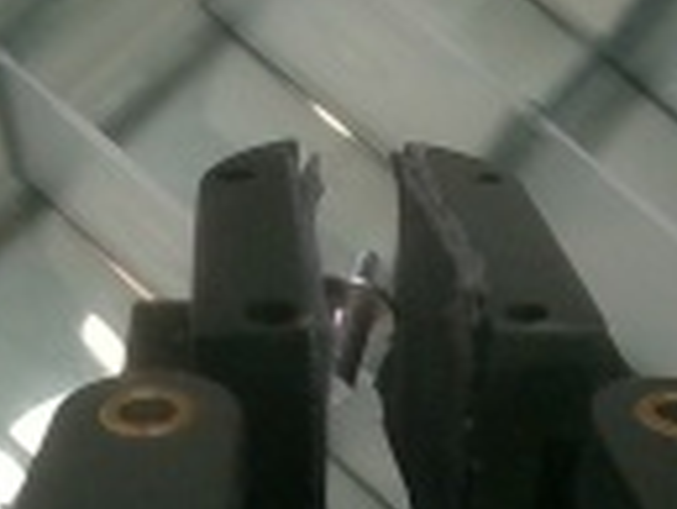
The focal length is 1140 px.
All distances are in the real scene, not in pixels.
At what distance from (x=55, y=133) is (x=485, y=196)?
87mm

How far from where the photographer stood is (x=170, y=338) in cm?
9.5

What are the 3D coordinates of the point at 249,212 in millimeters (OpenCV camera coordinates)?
(-8, -4, 104)

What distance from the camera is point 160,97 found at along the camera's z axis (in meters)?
0.211

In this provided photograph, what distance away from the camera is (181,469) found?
7.3 centimetres

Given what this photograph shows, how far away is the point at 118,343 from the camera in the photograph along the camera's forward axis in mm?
193

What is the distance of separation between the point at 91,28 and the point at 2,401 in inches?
2.80

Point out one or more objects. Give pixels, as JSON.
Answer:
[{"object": "small metal screw", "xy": [359, 317]}]

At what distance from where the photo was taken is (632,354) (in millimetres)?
202

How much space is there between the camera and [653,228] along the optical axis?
173 millimetres

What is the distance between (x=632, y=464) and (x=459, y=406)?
0.018m

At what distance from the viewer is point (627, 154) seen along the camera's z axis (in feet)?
0.732

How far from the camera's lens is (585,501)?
8.0 centimetres

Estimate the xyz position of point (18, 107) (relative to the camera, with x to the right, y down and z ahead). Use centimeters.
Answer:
(-4.9, -2.2, 17.2)

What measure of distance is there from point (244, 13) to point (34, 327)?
0.068 m

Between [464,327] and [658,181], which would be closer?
[464,327]
